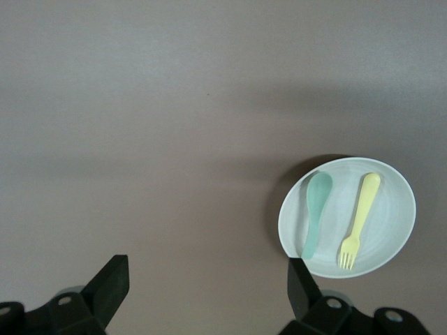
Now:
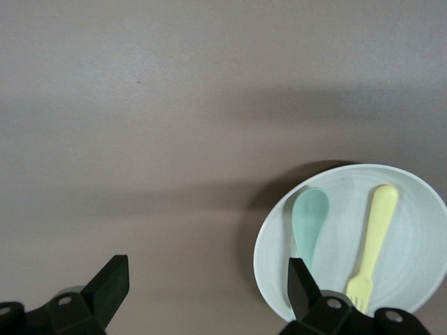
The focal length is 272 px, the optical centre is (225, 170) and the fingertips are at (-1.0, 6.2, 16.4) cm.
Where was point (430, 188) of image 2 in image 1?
[402, 176]
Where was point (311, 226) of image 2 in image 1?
[319, 200]
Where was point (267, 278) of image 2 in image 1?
[287, 237]
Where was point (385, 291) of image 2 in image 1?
[369, 249]
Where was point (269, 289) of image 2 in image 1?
[287, 244]
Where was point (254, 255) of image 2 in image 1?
[278, 219]
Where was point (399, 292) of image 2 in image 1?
[378, 250]
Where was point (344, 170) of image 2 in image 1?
[344, 161]
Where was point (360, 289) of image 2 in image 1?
[351, 247]
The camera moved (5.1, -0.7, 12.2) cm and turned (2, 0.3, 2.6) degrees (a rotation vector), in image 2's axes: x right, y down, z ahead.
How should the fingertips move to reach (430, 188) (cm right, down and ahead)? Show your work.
Match in image 1: (402, 176)
Lens distortion: small
With the camera's turn undone = (402, 176) rotated by (-2, -0.3, -2.6) degrees = (400, 177)
Parallax in x = 400 − 430 = -30 px
Pixels from centre = 400 − 225 = 175 px
Depth = (focal length × move right − pixels from centre × move ahead) ÷ parallax = (272 × 5.1 − 175 × 12.2) ÷ (-30) = (1387.2 − 2135) ÷ (-30) = -747.8 ÷ (-30) = 24.9 cm
Right of the camera ≈ 19.0 cm
Down from the camera ≈ 1.6 cm
From the fingertips = (right, down, depth) − fingertips = (19.0, 1.6, 24.9) − (-1.0, 6.2, 16.4) = (20.0, -4.6, 8.5) cm
Between the fingers? no
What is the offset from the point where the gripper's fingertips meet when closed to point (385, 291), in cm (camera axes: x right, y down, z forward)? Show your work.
Match in image 1: (369, 249)
Lens distortion: small
With the camera's turn undone = (369, 249) rotated by (-2, -0.3, -2.6) degrees = (372, 252)
Parallax in y = 252 − 291 = -39 px
Pixels from centre = 252 − 170 = 82 px
Depth = (focal length × move down − pixels from centre × move ahead) ÷ parallax = (272 × (-0.7) − 82 × 12.2) ÷ (-39) = (-190.4 − 1000.4) ÷ (-39) = -1190.8 ÷ (-39) = 30.5 cm
Right of the camera ≈ 18.2 cm
Down from the camera ≈ 13.8 cm
From the fingertips = (right, down, depth) − fingertips = (18.2, 13.8, 30.5) − (-1.0, 6.2, 16.4) = (19.2, 7.6, 14.1) cm
Between the fingers? no
